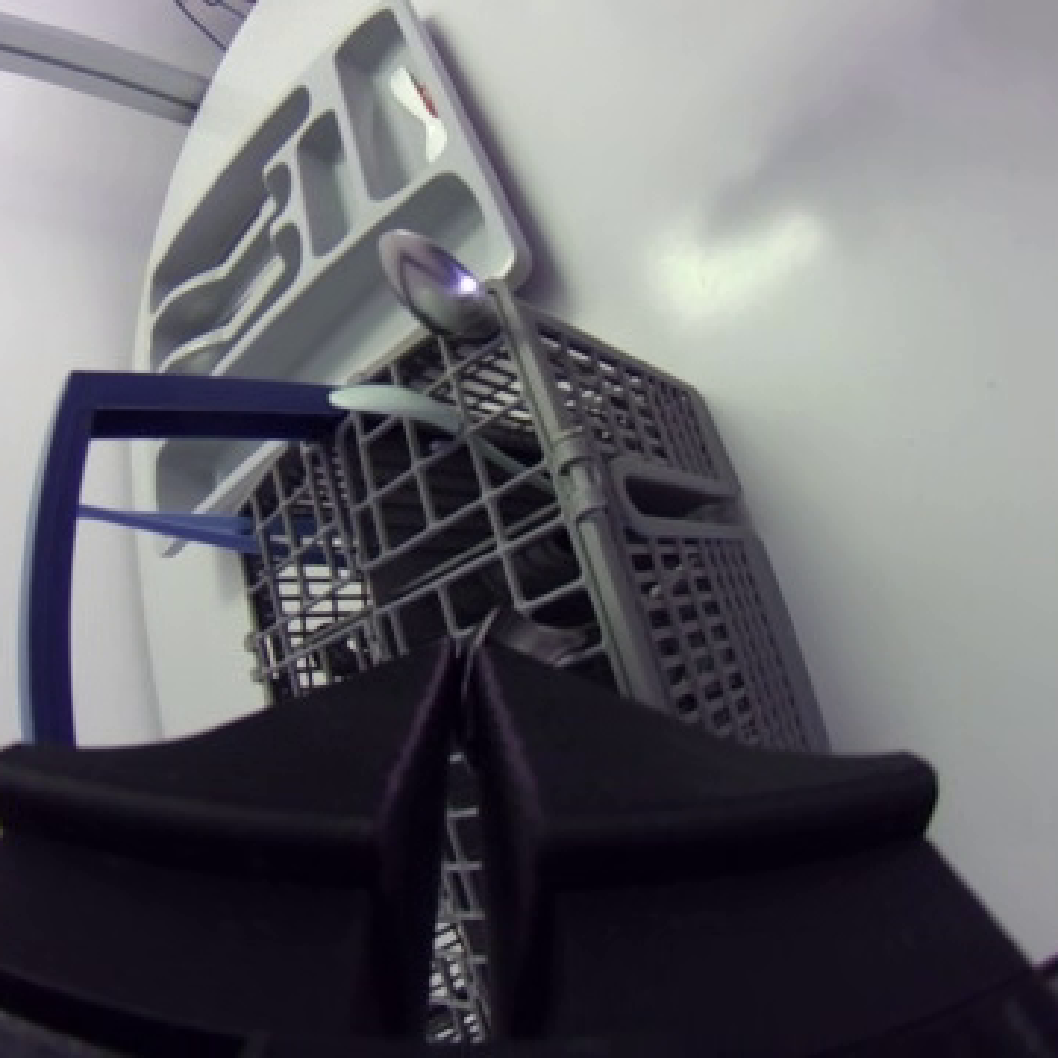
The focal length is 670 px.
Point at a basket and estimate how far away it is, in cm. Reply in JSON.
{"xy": [706, 559], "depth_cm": 18.0}
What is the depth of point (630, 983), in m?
0.030
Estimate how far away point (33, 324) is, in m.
0.704
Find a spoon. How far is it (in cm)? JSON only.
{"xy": [442, 286], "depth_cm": 15.5}
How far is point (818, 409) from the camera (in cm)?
21.2
